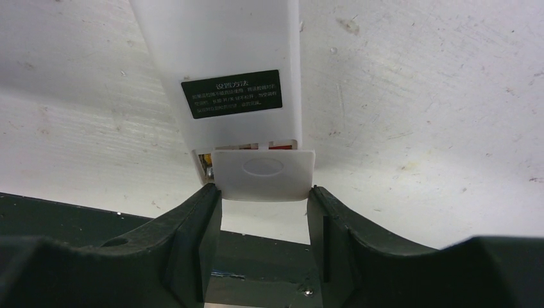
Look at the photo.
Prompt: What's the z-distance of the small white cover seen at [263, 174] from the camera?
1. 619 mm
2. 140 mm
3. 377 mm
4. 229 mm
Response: 2. 140 mm

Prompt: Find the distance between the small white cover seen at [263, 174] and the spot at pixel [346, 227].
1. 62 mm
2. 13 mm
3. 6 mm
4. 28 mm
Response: 1. 62 mm

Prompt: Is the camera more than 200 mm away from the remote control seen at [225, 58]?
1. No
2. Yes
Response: 1. No

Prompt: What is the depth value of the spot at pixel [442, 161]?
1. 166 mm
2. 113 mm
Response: 1. 166 mm

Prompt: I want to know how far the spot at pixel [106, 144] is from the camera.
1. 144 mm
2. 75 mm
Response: 1. 144 mm

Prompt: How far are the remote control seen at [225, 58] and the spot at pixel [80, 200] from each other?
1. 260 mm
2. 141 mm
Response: 2. 141 mm

